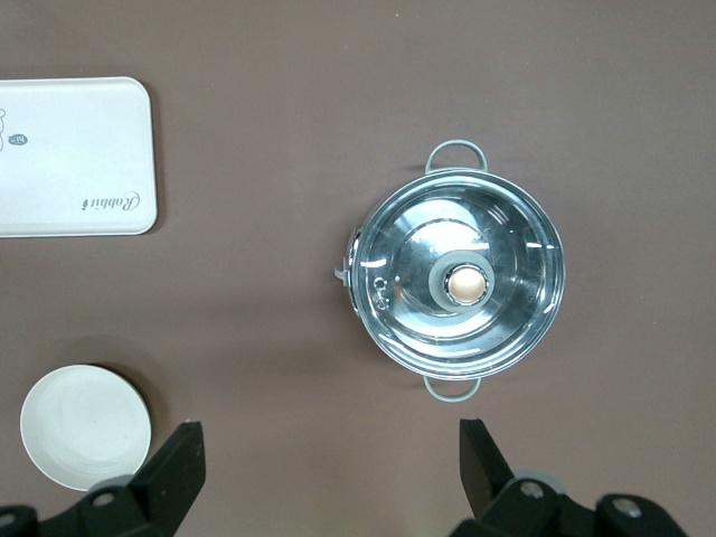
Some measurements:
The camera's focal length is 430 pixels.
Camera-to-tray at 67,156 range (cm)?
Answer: It's roughly 62.0 cm from the lens.
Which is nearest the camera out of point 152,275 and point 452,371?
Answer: Point 452,371 sits closer.
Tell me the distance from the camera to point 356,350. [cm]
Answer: I'd say 64.0 cm.
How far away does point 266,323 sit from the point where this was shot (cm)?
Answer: It's roughly 64.1 cm from the lens.
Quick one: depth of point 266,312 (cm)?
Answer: Somewhere near 63.9 cm.
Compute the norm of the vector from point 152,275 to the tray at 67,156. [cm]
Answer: Close to 20.9 cm.
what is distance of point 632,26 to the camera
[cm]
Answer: Close to 57.7 cm.
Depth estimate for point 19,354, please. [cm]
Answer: About 66.0 cm.
